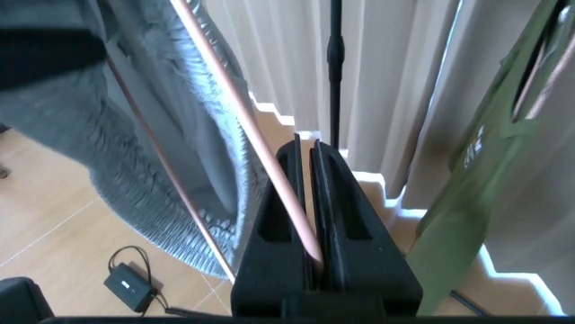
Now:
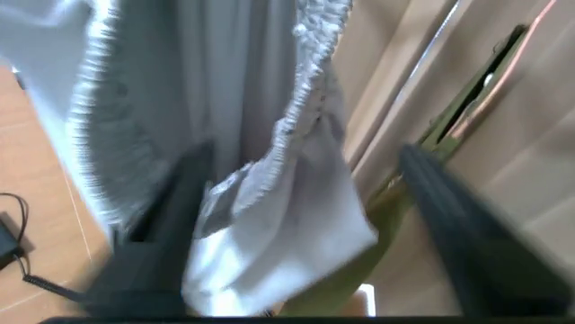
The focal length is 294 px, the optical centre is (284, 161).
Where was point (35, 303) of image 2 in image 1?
out of view
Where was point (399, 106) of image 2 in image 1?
[451, 56]
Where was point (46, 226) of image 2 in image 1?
[164, 265]
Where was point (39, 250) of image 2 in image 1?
[167, 286]
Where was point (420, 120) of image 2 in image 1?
[481, 64]
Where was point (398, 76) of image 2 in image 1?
[440, 24]
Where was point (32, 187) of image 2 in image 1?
[142, 236]
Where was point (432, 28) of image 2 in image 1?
out of view
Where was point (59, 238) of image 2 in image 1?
[178, 272]
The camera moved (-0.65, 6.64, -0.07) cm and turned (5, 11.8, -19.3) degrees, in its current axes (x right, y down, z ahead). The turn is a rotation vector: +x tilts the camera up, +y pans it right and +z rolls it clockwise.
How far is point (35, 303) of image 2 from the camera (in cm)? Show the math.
Same point in image 1: out of view, so can't triangulate
Depth by eye: about 89.4 cm
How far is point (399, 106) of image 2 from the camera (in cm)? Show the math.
Same point in image 1: (451, 56)
Lens distortion: small
With the camera's turn undone = (451, 56) rotated by (-5, -11.8, 19.3) degrees = (395, 136)
Disparity in y = 136 - 106 = 30 px
Pixels from centre = 136 - 161 = -25 px
Depth = (focal length * move down - pixels from centre * move ahead) / disparity = (294 * 6.64 - (-25) * (-0.07)) / 30 = (1952.16 - 1.75) / 30 = 1950.41 / 30 = 65.0 cm
